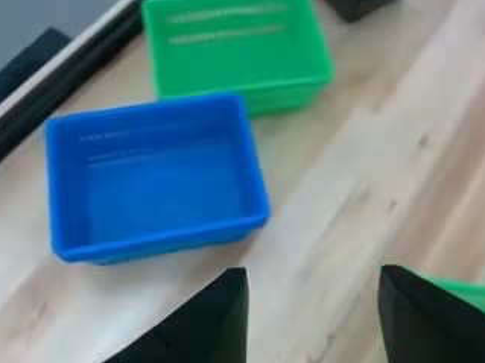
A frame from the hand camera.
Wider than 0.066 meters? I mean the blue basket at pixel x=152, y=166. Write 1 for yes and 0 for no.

1

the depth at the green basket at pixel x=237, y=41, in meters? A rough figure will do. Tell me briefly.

Looking through the camera, the green basket at pixel x=237, y=41 is about 0.50 meters away.

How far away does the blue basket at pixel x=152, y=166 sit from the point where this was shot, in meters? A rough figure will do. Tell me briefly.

The estimated depth of the blue basket at pixel x=152, y=166 from the camera is 0.44 meters.

